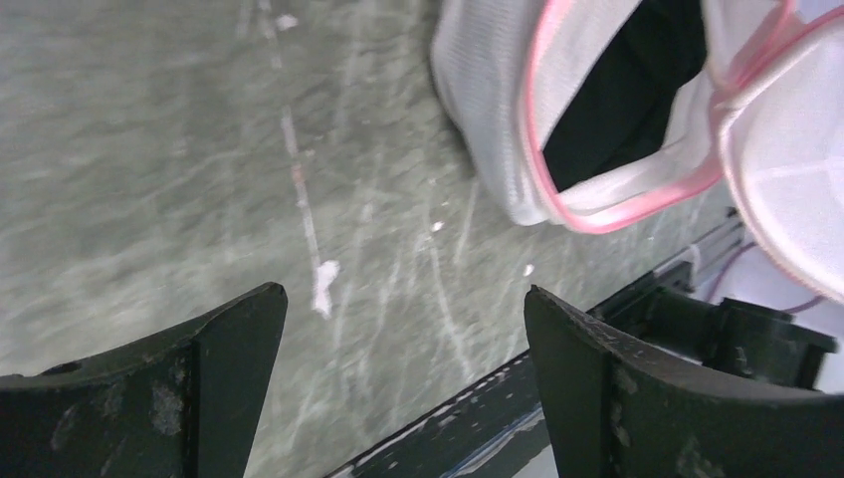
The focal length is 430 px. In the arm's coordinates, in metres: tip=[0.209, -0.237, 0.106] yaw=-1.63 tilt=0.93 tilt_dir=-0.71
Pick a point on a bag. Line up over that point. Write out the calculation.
Bag: pixel (757, 114)
Going straight down, the gripper lands at: (292, 246)
Gap right in the image ≈ 0.142 m
Gap up in the image ≈ 0.066 m
Image right, in the arm's axes = (cos(yaw), sin(yaw)) = (cos(-1.63), sin(-1.63)) = (-0.059, -0.998)
Image up, in the arm's axes = (-sin(yaw), cos(yaw)) = (0.998, -0.059)
Move = gap right * image right + gap up * image up = 0.142 * (-0.059, -0.998) + 0.066 * (0.998, -0.059) = (0.057, -0.146) m
Goal = tip + move = (0.209, -0.237) + (0.057, -0.146) = (0.266, -0.383) m
Length of the move = sqrt(0.057^2 + (-0.146)^2) = 0.157 m
Lined up before the move (within 0.02 m)? 0.157 >= 0.02, so no
